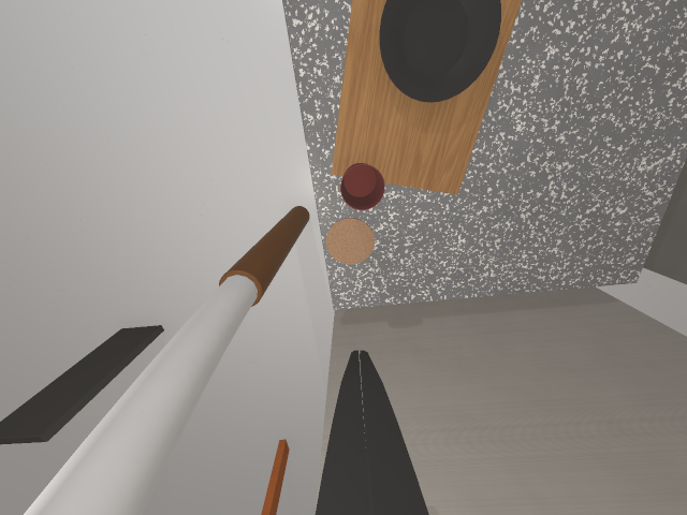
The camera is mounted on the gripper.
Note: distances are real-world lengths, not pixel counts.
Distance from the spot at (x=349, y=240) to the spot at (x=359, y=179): 4.5 inches
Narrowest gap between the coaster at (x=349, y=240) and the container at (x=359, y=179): 1.5 inches
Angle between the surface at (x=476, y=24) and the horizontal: 26 degrees
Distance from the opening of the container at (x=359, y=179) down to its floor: 3.8 inches
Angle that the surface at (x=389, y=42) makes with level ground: 22 degrees
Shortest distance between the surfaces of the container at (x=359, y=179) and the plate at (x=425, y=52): 4.3 inches
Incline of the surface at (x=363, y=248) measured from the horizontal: 0 degrees
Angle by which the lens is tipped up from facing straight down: 23 degrees
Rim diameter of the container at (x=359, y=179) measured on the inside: 2.3 inches
